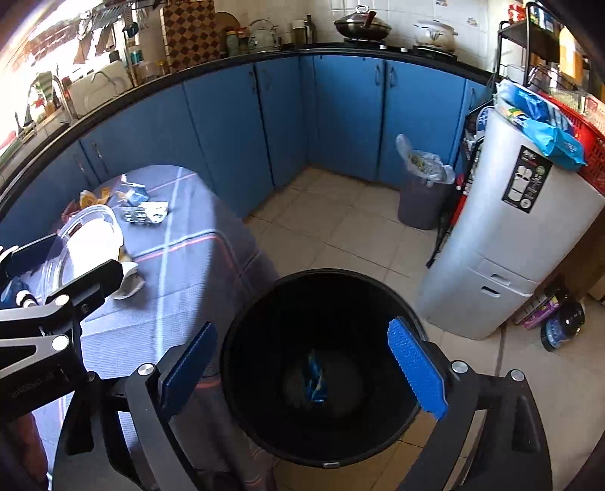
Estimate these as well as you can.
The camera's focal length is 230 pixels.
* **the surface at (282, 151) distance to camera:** 115.7 centimeters
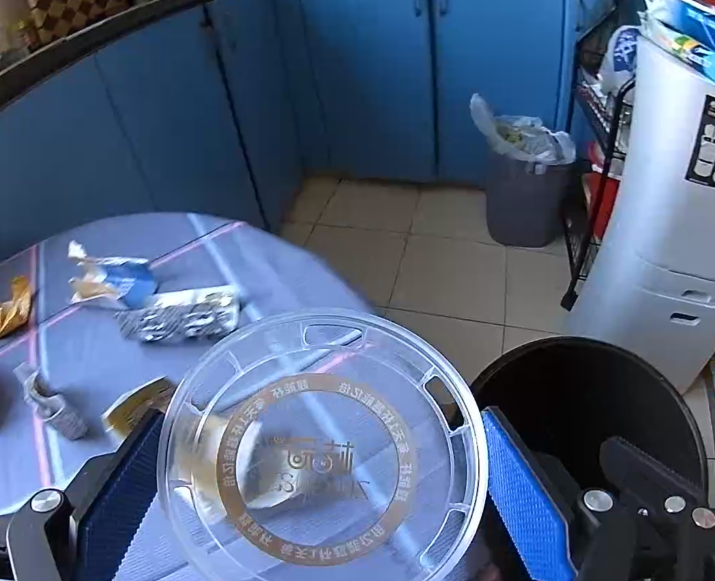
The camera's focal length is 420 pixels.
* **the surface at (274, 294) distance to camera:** 27.7 centimeters
